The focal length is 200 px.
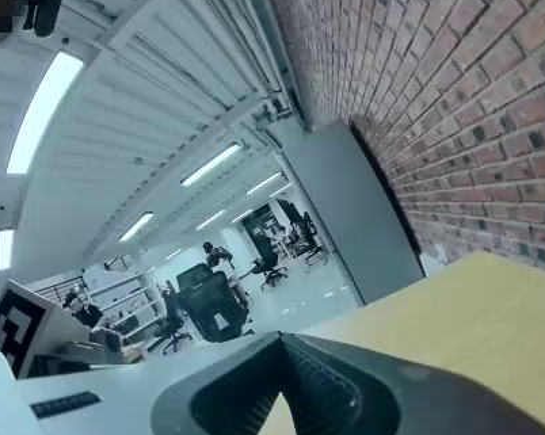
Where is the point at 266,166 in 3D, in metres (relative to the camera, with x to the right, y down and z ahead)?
(-0.126, -1.051, 4.152)

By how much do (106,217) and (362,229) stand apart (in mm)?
4750

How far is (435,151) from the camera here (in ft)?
2.118

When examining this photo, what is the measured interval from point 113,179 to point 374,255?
148.19 inches

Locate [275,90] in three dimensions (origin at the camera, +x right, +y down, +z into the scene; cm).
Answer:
(3.4, -162.8, 243.4)

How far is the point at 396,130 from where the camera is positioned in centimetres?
86.5

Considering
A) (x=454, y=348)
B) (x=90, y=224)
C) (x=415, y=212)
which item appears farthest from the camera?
(x=90, y=224)

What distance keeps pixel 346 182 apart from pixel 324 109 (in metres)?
1.027

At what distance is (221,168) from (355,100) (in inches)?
135.16

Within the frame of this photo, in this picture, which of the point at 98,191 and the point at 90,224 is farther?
the point at 90,224

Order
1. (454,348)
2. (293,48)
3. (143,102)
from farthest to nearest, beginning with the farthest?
(143,102) → (293,48) → (454,348)

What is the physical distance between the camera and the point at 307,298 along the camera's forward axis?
3.084 meters

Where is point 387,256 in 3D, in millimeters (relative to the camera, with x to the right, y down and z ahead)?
(839, 277, 1358)

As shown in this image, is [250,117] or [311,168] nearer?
[311,168]

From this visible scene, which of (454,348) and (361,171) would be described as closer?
(454,348)

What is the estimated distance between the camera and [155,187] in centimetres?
347.9

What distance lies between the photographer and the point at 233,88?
263.3 cm

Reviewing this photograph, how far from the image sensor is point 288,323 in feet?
8.528

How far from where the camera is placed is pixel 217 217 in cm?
439.4

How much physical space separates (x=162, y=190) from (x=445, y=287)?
4241mm

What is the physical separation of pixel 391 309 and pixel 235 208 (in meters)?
4.082

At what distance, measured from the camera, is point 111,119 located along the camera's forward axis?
1.934 metres

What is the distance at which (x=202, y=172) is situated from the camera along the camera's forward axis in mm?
3591
